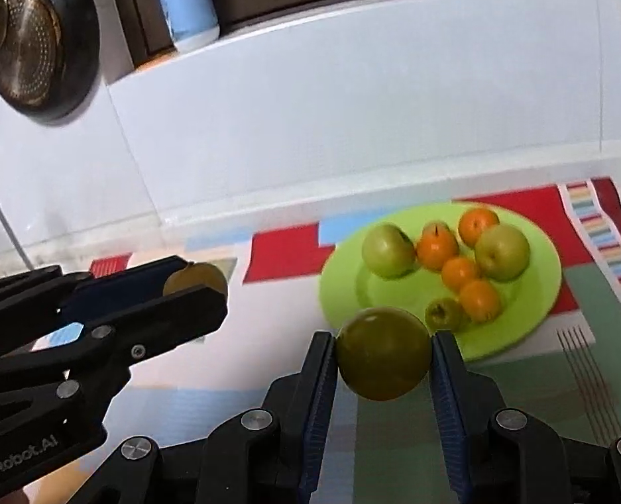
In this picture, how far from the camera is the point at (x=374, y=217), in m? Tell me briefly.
From the lens, the point at (x=374, y=217) is about 0.469 m away.
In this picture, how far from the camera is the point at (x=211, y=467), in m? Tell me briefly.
From the lens, the point at (x=211, y=467) is about 0.067 m away.
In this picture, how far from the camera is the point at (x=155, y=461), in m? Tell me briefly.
From the lens, the point at (x=155, y=461) is about 0.070 m away.
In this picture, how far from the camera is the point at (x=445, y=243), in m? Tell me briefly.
From the lens, the point at (x=445, y=243) is about 0.357 m away.
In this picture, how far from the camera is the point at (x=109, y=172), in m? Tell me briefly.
From the lens, the point at (x=109, y=172) is about 0.524 m away.
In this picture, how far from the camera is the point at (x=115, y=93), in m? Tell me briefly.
From the lens, the point at (x=115, y=93) is about 0.454 m away.
